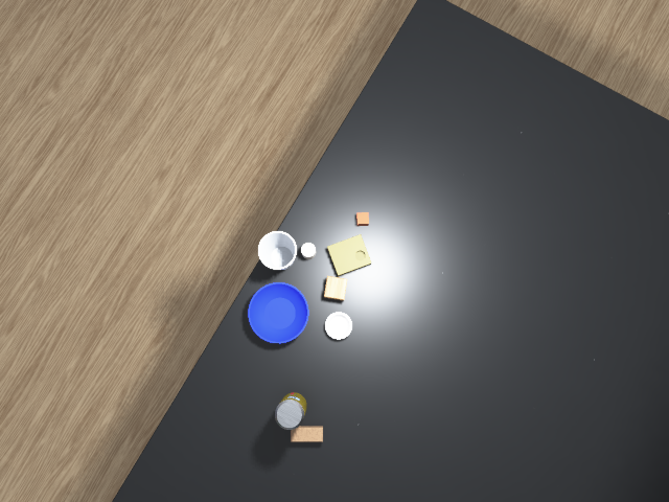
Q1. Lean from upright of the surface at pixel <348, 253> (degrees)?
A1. 90

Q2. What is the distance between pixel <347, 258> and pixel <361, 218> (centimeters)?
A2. 9.0

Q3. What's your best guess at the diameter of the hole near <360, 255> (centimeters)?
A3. 2.1

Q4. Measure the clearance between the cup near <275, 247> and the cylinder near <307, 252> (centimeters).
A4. 1.3

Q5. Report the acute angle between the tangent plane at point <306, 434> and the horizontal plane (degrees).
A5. 0

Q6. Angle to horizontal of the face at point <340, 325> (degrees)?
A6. 1

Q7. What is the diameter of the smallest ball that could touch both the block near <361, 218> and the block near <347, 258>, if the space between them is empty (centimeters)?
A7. 2.1

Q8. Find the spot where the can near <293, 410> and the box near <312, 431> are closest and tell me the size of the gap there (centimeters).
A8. 1.3

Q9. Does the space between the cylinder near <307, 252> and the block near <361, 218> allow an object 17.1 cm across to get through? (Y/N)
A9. N.

